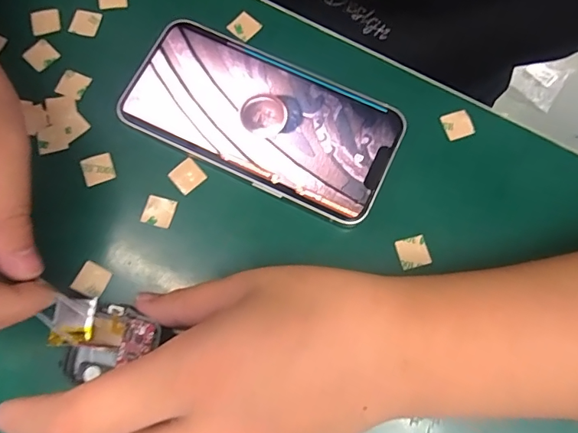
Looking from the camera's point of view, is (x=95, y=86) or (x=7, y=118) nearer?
(x=7, y=118)

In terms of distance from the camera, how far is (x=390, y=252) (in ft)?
0.776

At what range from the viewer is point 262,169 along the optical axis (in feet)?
0.772

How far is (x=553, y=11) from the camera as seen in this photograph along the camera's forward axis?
0.213 meters

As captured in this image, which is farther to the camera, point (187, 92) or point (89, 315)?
point (187, 92)

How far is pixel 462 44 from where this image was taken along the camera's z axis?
0.264m

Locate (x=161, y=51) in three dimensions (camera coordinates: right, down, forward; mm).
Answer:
(-71, -92, 252)

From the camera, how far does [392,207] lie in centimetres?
24.5

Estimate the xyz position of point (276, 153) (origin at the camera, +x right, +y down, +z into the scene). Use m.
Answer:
(-0.006, -0.033, 0.238)

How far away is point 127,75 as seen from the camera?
25.2 centimetres

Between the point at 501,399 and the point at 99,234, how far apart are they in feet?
0.652

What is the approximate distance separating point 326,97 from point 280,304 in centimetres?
12.7

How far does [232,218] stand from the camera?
0.789 feet

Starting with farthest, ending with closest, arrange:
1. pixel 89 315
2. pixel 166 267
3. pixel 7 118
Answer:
pixel 166 267
pixel 89 315
pixel 7 118

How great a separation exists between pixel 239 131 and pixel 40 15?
0.140 m

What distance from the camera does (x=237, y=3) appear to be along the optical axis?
10.58 inches

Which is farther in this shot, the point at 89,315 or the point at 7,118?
the point at 89,315

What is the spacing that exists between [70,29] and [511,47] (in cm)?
24.9

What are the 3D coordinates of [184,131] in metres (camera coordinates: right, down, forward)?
(-0.056, -0.045, 0.239)

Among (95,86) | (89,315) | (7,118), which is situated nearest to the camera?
(7,118)

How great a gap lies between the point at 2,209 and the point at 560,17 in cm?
26.1

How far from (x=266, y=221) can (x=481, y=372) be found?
12.4cm

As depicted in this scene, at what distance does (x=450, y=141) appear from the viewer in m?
0.253
